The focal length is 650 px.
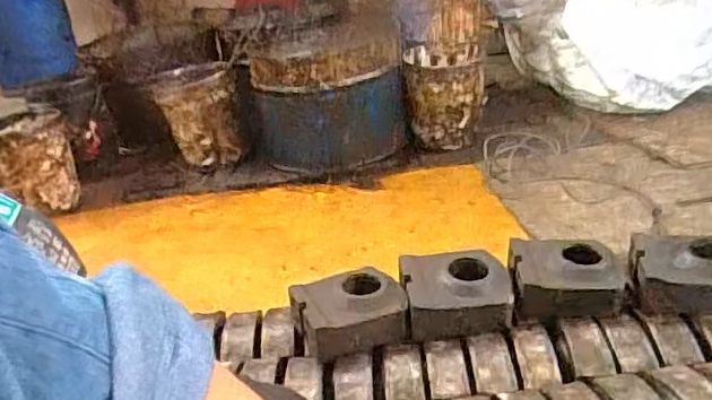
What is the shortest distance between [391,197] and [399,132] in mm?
351

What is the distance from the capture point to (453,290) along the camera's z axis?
1.130 metres

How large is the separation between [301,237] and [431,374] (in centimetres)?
105.5

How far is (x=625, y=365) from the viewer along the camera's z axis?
1.052m

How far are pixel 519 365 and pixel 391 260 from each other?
0.864 metres

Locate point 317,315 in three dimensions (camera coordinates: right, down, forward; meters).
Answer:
(-0.068, 0.202, 1.125)

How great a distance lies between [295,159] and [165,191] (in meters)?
0.641

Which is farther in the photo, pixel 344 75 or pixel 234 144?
pixel 234 144

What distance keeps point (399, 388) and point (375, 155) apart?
61.55 inches

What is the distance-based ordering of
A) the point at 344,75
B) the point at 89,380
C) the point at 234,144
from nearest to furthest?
1. the point at 89,380
2. the point at 344,75
3. the point at 234,144

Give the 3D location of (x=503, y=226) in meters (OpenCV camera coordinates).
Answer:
(0.446, 0.080, 1.950)

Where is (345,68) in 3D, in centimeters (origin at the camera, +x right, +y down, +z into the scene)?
(-3.7, -45.8, 224.3)

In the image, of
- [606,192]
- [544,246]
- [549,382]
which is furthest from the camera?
[606,192]

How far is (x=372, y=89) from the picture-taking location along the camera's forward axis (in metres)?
2.363

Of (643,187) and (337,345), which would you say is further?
(643,187)

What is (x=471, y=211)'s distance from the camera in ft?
6.662

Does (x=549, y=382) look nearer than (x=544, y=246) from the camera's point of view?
Yes

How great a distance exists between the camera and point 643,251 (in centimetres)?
116.2

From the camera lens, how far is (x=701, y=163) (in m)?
2.188

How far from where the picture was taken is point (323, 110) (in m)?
2.390

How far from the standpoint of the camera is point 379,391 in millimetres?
1041

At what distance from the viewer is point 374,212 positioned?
83.47 inches

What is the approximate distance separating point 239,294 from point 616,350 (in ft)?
3.544
